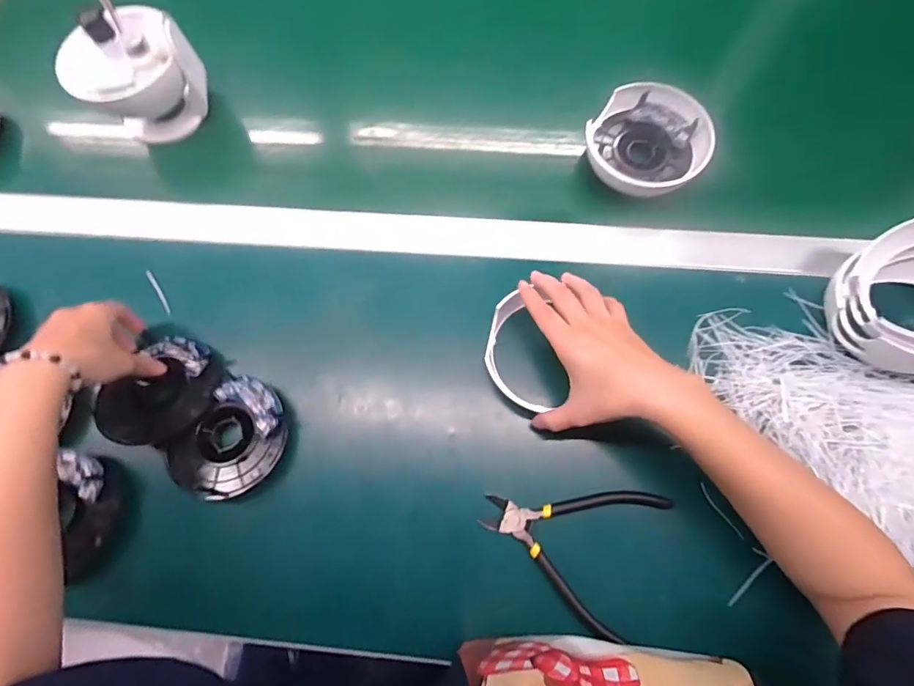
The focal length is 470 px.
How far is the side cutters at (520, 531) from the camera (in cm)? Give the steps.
Edges: (488, 501), (672, 501)
Actual span ≈ 15.1 cm
Span in the image = 672 − 488 = 184 px
Distance = focal length × actual span / span in the image = 470 × 15.1 / 184 = 38.6 cm
